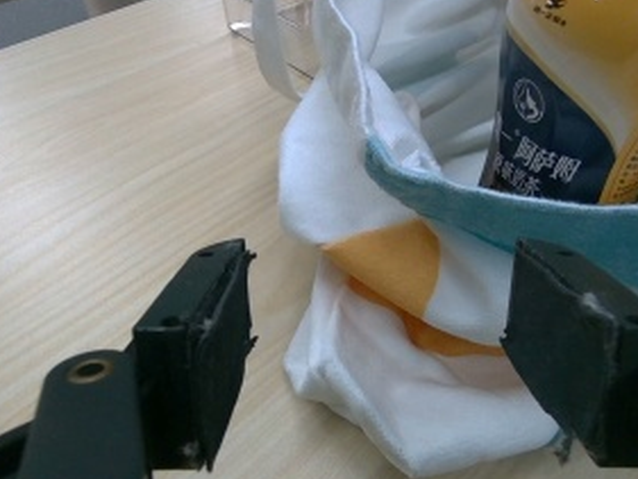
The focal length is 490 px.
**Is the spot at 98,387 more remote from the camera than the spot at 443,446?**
No.

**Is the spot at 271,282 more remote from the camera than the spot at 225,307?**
Yes.

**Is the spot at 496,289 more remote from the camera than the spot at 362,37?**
No.

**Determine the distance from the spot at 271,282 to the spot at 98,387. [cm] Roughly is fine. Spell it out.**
Sixteen centimetres.

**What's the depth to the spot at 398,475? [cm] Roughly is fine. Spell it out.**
Seventeen centimetres.

